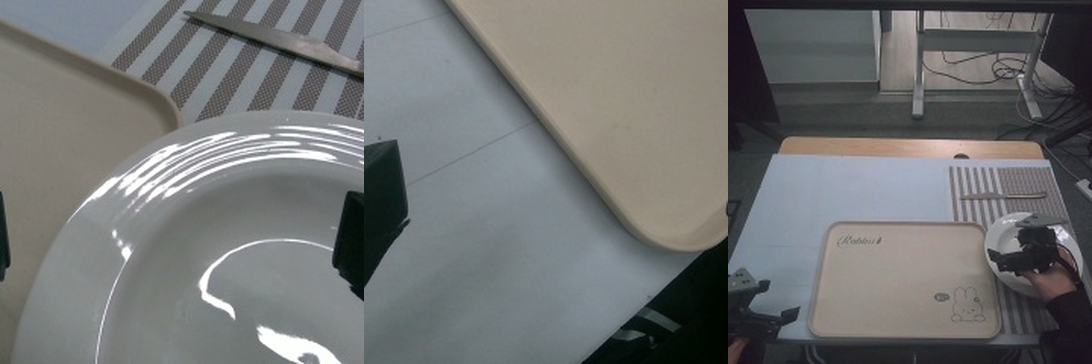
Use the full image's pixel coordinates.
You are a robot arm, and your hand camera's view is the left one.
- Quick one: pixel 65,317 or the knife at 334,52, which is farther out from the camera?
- the knife at 334,52
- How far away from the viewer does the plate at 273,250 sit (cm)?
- 15.4 cm
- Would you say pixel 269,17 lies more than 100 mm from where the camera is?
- yes
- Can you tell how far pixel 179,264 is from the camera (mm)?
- 140 mm
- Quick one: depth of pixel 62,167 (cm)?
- 17.0 cm
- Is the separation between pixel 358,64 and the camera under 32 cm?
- yes
